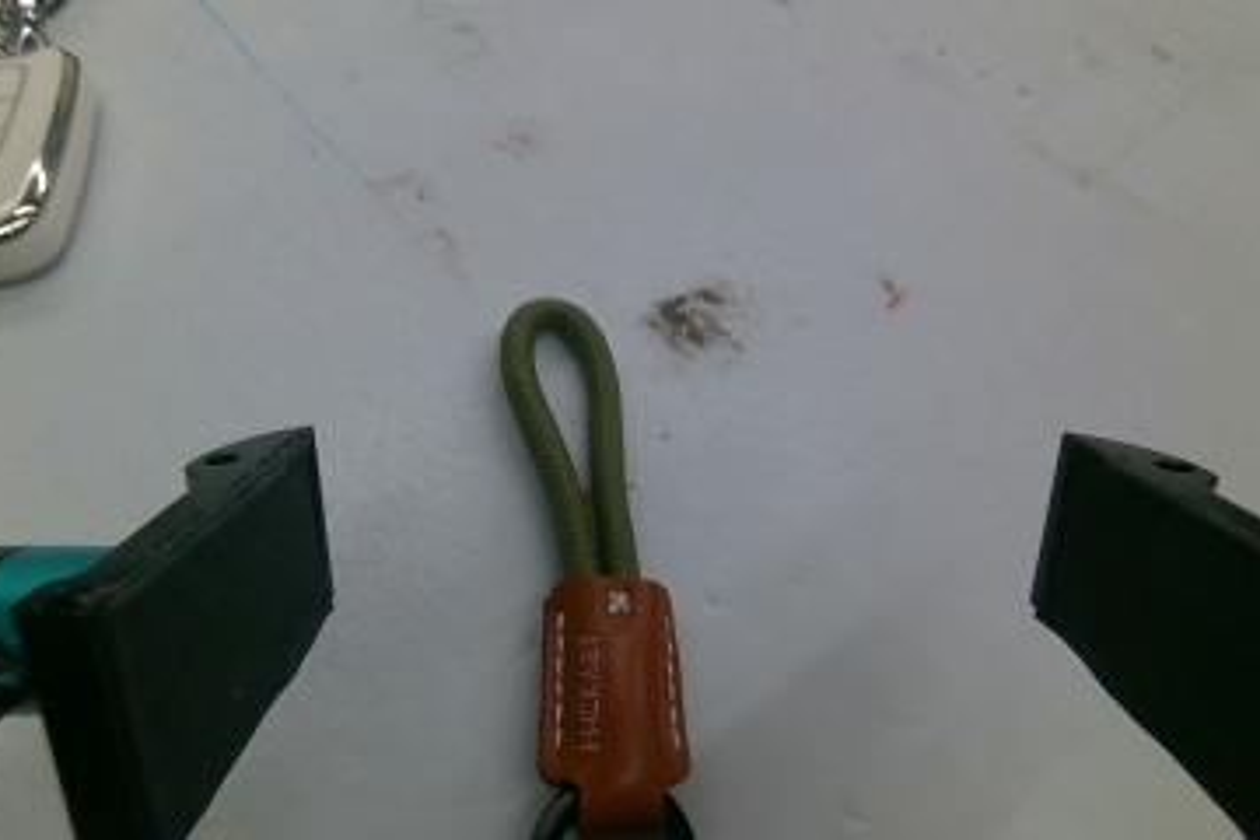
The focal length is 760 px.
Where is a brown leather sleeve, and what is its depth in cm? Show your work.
Pixel: (614, 733)
Edges: (544, 703), (680, 703)
Apparent size = 680 - 544 = 136 px
Actual size: about 2.3 cm
Distance from the camera = focal length * actual size / apparent size = 760 * 2.3 / 136 = 12.9 cm
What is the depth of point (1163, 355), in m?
0.20
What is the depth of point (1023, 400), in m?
0.18
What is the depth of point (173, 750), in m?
0.06
